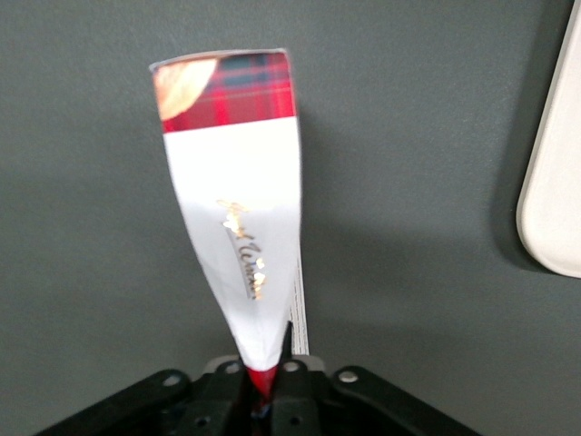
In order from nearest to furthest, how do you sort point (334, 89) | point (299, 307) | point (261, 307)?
point (261, 307)
point (334, 89)
point (299, 307)

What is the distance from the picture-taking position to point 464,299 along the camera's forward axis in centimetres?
19.9

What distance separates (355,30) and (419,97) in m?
0.047

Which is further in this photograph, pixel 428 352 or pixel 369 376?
pixel 428 352

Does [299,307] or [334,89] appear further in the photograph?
[299,307]

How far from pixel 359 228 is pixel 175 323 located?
117 mm

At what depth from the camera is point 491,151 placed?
18.6cm

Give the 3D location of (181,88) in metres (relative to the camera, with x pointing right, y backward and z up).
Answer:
(-0.030, -0.095, 0.036)

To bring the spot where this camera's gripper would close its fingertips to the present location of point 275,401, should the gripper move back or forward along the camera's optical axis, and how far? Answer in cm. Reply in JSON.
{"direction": "back", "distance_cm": 7.1}

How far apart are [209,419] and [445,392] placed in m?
0.175

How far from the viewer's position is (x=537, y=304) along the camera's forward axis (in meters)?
0.201

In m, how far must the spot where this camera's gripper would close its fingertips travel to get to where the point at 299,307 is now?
0.039

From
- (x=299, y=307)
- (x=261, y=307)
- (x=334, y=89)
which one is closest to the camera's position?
(x=261, y=307)

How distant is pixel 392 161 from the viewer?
0.186m

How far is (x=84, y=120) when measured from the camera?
0.591ft

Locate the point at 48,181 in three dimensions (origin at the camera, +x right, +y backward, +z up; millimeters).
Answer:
(-130, -185, 22)

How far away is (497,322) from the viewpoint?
20.2 cm

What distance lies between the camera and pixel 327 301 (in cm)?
19.9

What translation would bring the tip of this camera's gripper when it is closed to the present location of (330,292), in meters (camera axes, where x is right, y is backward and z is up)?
(0.033, -0.034, 0.013)

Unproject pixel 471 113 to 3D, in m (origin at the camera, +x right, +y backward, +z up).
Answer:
(0.093, -0.182, 0.057)

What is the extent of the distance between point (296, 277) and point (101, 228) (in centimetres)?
11.0

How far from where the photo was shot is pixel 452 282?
198mm

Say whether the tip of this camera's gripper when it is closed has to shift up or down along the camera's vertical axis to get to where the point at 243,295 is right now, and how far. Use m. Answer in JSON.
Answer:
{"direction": "up", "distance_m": 0.030}

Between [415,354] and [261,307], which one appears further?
[415,354]

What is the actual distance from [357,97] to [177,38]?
9.5 cm

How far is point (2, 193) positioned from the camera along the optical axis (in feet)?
0.610

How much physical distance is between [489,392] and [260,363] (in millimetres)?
170
